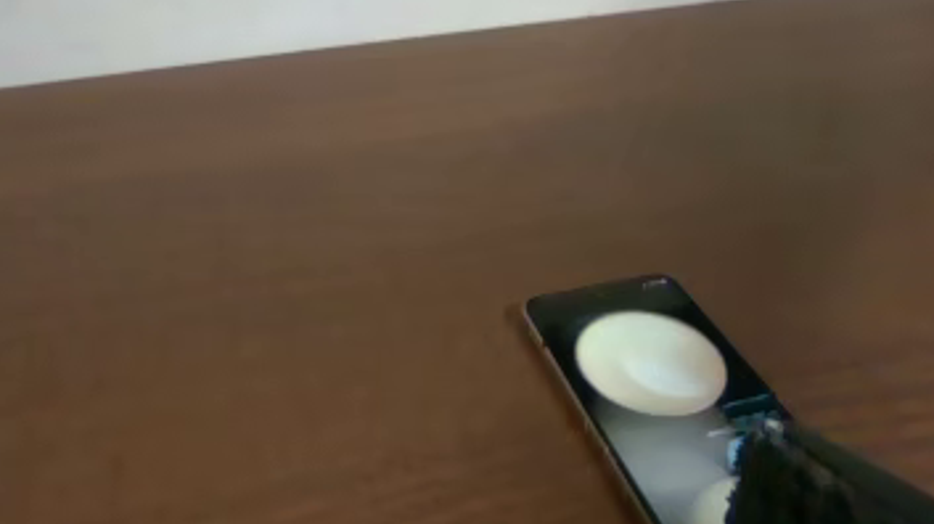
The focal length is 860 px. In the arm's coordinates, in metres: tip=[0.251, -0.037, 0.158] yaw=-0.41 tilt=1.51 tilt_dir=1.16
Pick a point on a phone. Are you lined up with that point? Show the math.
Phone: at (668, 393)
Going straight down, the gripper lands: below the image
Offset right in the image: about 0.107 m
Offset up in the image: about 0.171 m
Image right, in the arm's axes = (cos(yaw), sin(yaw)) = (cos(-0.41), sin(-0.41)) = (0.917, -0.399)
Image up, in the arm's axes = (-sin(yaw), cos(yaw)) = (0.399, 0.917)
Move = offset right * image right + offset up * image up = 0.107 * (0.917, -0.399) + 0.171 * (0.399, 0.917) = (0.166, 0.114) m
New position = tip + move = (0.251, -0.037) + (0.166, 0.114) = (0.417, 0.077) m
Distance to move = sqrt(0.166^2 + 0.114^2) = 0.201 m
Lined up (within 0.02 m)? 0.201 >= 0.02, so no
